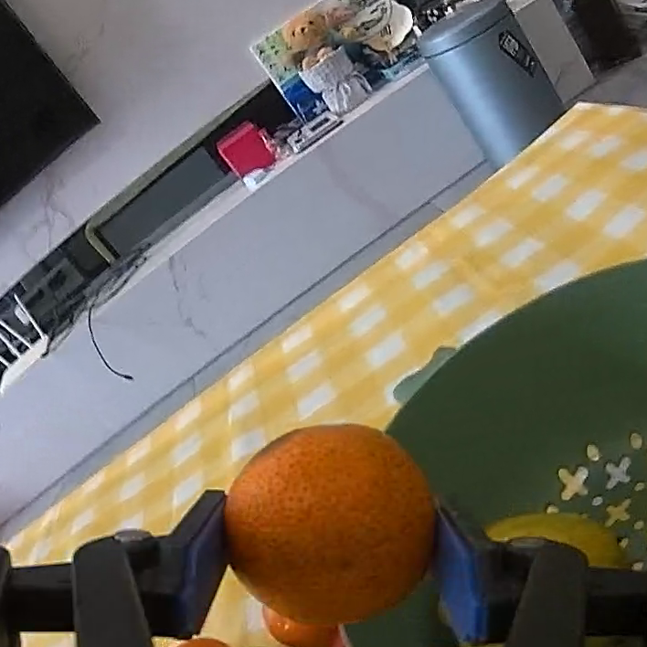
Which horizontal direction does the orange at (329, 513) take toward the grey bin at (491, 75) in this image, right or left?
right
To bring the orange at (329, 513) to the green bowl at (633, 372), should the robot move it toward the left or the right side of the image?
right
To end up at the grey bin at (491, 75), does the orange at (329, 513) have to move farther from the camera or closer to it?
farther
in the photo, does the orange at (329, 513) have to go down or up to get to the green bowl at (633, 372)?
up
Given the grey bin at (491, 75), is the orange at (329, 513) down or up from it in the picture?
down
